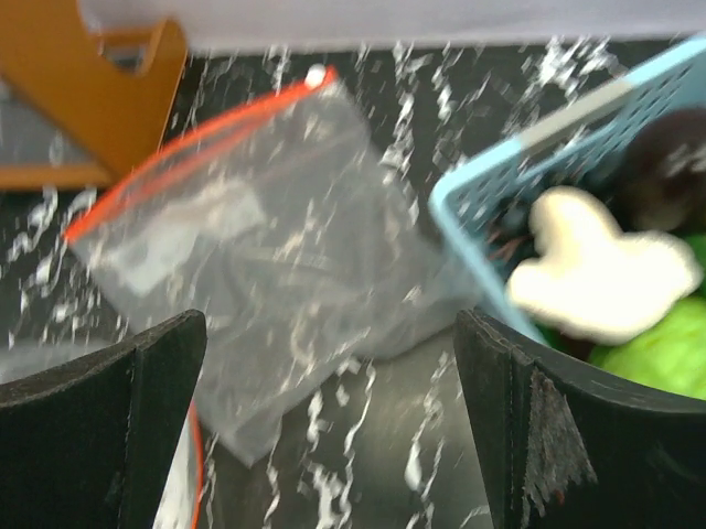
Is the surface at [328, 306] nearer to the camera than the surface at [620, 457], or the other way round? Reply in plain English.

Comparing how far the surface at [620, 457] and the surface at [328, 306] are from the camera, the nearer is the surface at [620, 457].

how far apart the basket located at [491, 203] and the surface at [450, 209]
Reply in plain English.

Measured point to point, the basket located at [491, 203] and the surface at [450, 209] are 4.0 cm apart.

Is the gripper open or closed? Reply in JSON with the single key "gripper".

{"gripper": "open"}

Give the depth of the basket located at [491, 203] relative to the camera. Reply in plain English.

The distance between the lens and the basket located at [491, 203] is 28.1 cm.

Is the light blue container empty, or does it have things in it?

The light blue container has several things in it.

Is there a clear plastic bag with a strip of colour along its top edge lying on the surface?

Yes, a clear plastic bag with an orange-red strip along its edge is lying on the surface.

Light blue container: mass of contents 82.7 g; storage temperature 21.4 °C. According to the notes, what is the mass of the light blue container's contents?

The mass of the light blue container's contents is 82.7 g.

